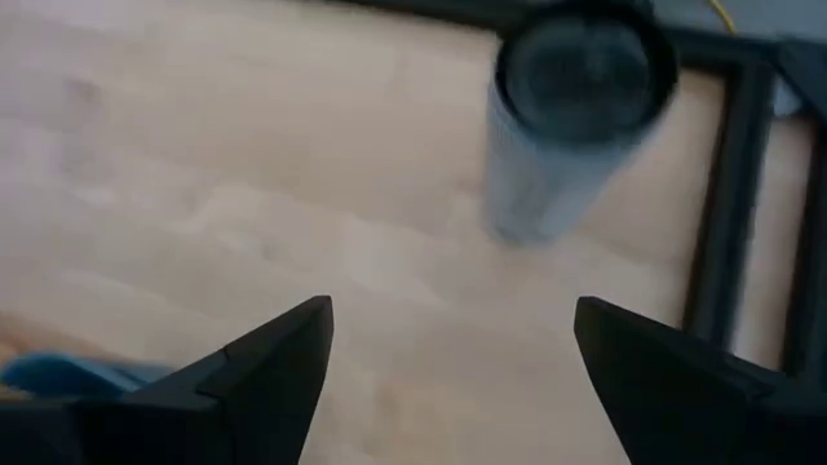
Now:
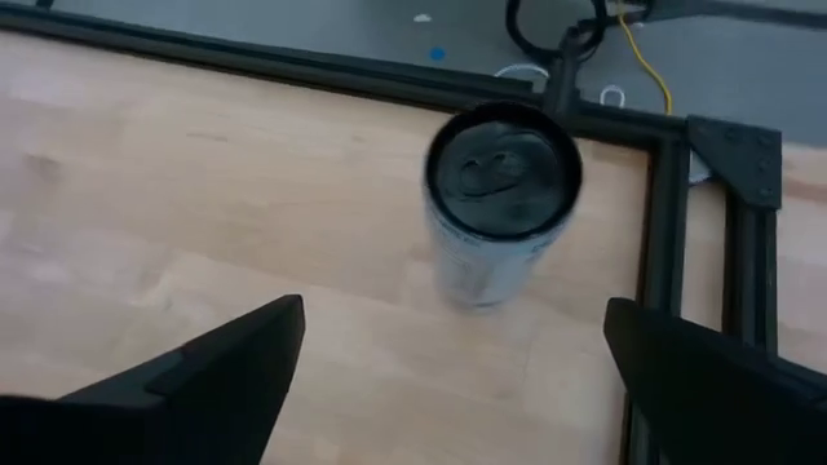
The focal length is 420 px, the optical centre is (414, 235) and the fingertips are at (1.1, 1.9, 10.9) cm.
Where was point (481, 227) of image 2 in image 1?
[556, 132]
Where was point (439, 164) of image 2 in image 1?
[511, 64]
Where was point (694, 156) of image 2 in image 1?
[782, 82]
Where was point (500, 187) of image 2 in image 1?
[580, 91]
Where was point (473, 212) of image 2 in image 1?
[548, 117]
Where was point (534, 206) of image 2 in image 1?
[616, 110]
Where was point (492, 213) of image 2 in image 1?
[570, 119]
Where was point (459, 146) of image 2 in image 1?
[534, 44]
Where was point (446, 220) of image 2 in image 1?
[517, 125]
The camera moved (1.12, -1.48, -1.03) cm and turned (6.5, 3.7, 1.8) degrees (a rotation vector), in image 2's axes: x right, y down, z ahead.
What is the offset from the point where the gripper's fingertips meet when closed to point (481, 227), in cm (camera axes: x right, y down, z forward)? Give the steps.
Same point in image 1: (556, 132)
Lens distortion: small
Corrected for the turn = (556, 132) rotated by (-6.5, -3.7, -1.8) degrees = (521, 179)
Disparity in y = 179 − 227 = -48 px
Pixels from centre = 179 − 235 = -56 px
Depth = (focal length × move down − pixels from centre × move ahead) ÷ disparity = (420 × (-1.48) − (-56) × (-1.03)) ÷ (-48) = (-621.6 − 57.68) ÷ (-48) = -679.28 ÷ (-48) = 14.2 cm
Right of the camera = (x − centre x) × depth ÷ focal length = (481 − 414) × 14.2 ÷ 420 = 2.3 cm
Down from the camera = (y − centre y) × depth ÷ focal length = (227 − 235) × 14.2 ÷ 420 = -0.3 cm
From the fingertips = (right, down, depth) − fingertips = (2.3, -0.3, 14.2) − (1.1, 1.9, 10.9) = (1.2, -2.2, 3.3) cm
Between the fingers? no
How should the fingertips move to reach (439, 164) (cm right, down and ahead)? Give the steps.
Same point in image 1: (511, 64)
Lens distortion: small
Corrected for the turn = (511, 64) rotated by (-6.5, -3.7, -1.8) degrees = (475, 117)
Disparity in y = 117 − 164 = -47 px
Pixels from centre = 117 − 235 = -118 px
Depth = (focal length × move down − pixels from centre × move ahead) ÷ disparity = (420 × (-1.48) − (-118) × (-1.03)) ÷ (-47) = (-621.6 − 121.54) ÷ (-47) = -743.14 ÷ (-47) = 15.8 cm
Right of the camera = (x − centre x) × depth ÷ focal length = (439 − 414) × 15.8 ÷ 420 = 0.9 cm
Down from the camera = (y − centre y) × depth ÷ focal length = (164 − 235) × 15.8 ÷ 420 = -2.7 cm
From the fingertips = (right, down, depth) − fingertips = (0.9, -2.7, 15.8) − (1.1, 1.9, 10.9) = (-0.2, -4.6, 4.9) cm
Between the fingers? no
